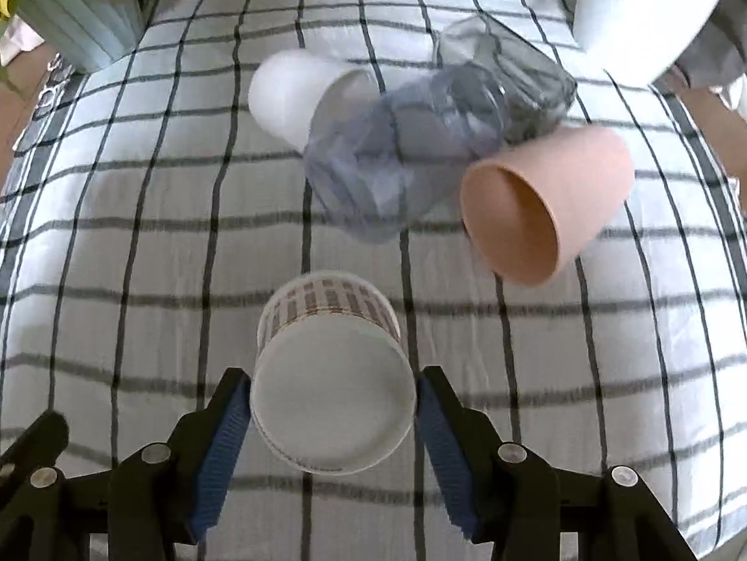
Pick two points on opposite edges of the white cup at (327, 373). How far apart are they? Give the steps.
True size ≈ 4.3 cm
Endpoints: (254, 373), (411, 373)
Size in pixels = 411 − 254 = 157 px
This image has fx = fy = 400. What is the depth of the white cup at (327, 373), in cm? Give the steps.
Depth = focal length × true size ÷ size in pixels = 400 × 4.3 ÷ 157 = 11.0 cm
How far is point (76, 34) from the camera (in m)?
0.279
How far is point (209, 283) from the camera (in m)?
0.234
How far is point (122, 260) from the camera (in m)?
0.245
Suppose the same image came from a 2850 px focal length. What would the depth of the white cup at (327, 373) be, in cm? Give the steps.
Depth = focal length × true size ÷ size in pixels = 2850 × 4.3 ÷ 157 = 78.1 cm
